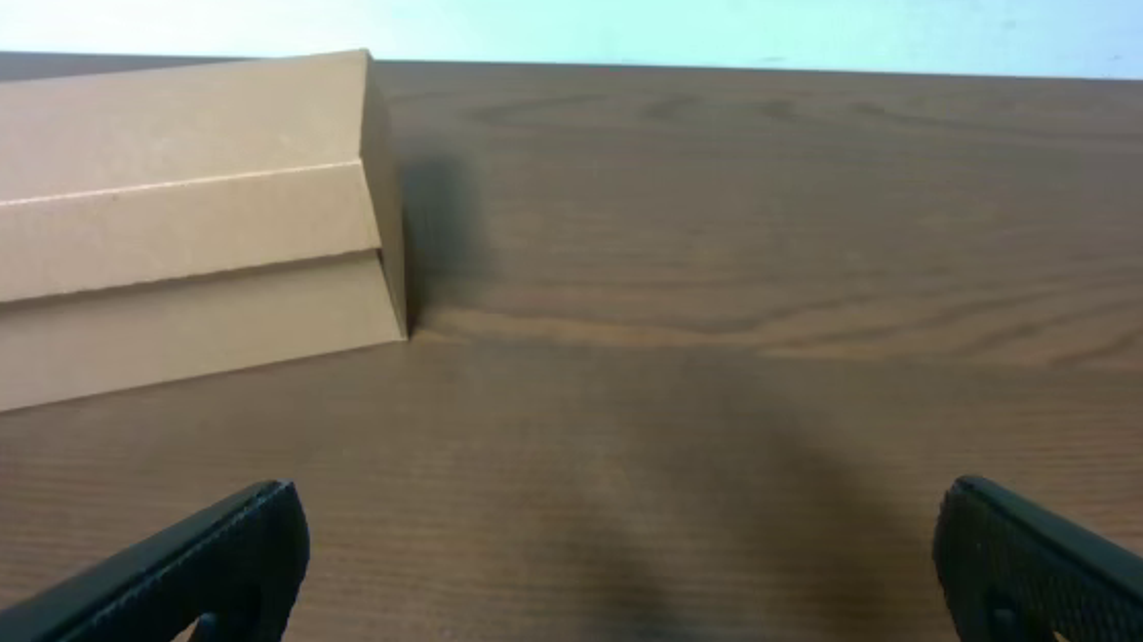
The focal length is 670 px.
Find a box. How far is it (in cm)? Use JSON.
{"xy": [185, 204], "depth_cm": 25.4}
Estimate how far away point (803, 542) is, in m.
0.250
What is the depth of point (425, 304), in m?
0.352
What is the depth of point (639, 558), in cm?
24.6
